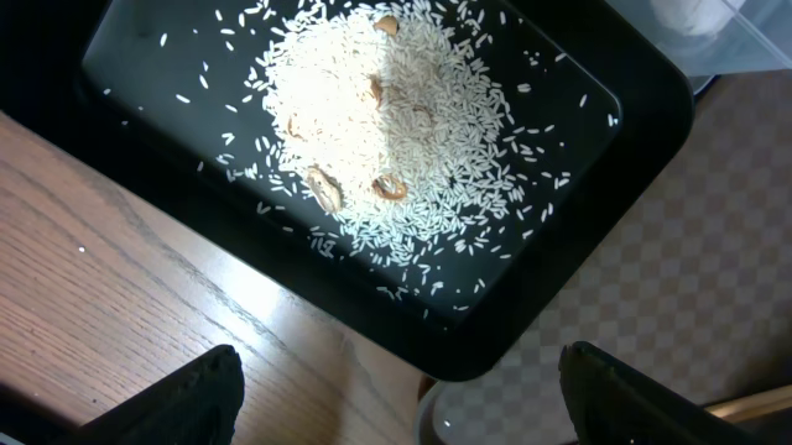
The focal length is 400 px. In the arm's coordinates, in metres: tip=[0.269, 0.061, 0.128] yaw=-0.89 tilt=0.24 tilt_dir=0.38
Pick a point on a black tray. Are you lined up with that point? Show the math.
Black tray: pixel (452, 345)
Going straight down, the gripper lands at: (380, 227)
Error right in the image ≈ 0.041 m
Error up in the image ≈ -0.070 m
Image right, in the arm's axes = (cos(yaw), sin(yaw)) = (cos(-0.89), sin(-0.89)) = (0.629, -0.777)
Image up, in the arm's axes = (-sin(yaw), cos(yaw)) = (0.777, 0.629)
Move = error right × image right + error up × image up = 0.041 × (0.629, -0.777) + (-0.070) × (0.777, 0.629) = (-0.029, -0.076) m
Target = tip + move = (0.269, 0.061) + (-0.029, -0.076) = (0.240, -0.015) m
Distance to move = √((-0.029)² + (-0.076)²) = 0.081 m
Lined up (within 0.02 m)? 0.081 ≥ 0.02, so no
